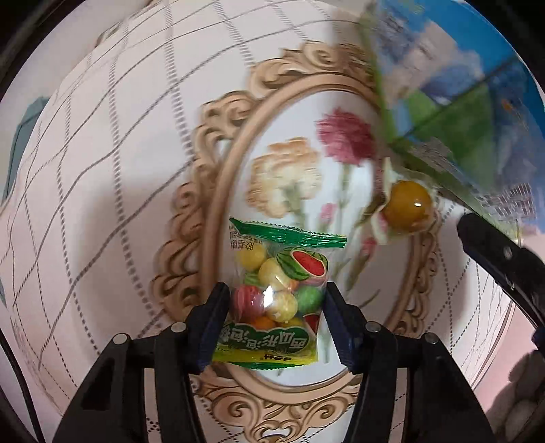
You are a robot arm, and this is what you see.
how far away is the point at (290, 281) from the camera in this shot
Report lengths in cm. approx. 9 cm
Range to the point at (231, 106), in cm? approx. 11 cm
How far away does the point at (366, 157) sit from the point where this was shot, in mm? approx. 118 mm
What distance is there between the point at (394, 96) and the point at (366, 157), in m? approx. 0.05 m
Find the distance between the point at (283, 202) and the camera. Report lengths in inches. approx. 4 in
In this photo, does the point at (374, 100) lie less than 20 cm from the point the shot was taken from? yes
